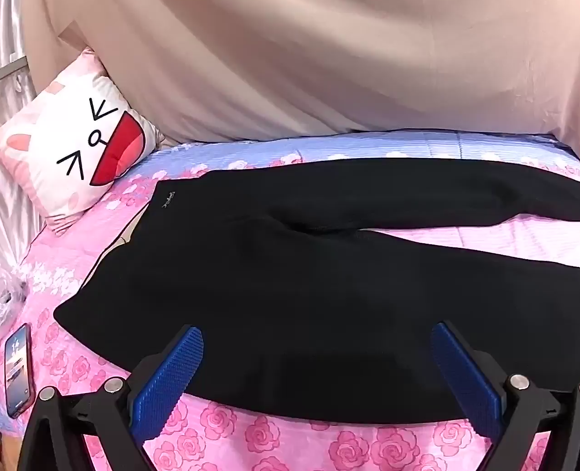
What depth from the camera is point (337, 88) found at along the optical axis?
41.9cm

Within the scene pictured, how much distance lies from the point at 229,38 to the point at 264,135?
8.99 inches

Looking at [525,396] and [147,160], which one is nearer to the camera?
[525,396]

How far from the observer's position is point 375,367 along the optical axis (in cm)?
20.4

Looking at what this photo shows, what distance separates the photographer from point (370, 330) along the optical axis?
23.3 centimetres

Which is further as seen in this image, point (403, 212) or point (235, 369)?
point (403, 212)

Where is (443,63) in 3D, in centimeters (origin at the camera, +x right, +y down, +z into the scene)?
(22.6, -26.6, 32.0)

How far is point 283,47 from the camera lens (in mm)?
368

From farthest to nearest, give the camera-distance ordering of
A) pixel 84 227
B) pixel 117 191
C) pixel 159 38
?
pixel 117 191 > pixel 84 227 > pixel 159 38

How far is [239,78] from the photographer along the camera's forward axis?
45.6 centimetres

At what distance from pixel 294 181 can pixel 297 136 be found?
18.9cm

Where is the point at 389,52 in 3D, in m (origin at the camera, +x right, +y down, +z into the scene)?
(0.140, -0.273, 0.332)

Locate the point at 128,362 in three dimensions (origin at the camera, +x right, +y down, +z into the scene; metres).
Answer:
(-0.169, 0.127, 0.232)

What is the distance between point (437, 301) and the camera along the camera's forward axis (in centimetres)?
23.8

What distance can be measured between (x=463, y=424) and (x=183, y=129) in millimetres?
705

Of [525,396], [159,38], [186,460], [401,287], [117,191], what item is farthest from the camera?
[117,191]

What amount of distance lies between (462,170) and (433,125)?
0.13 meters

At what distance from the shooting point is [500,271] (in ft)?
0.79

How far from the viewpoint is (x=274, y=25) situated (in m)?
0.34

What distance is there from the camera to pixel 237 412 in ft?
0.64

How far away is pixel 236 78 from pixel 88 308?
0.45 m

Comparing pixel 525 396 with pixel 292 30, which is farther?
pixel 292 30

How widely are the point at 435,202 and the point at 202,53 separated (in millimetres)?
467
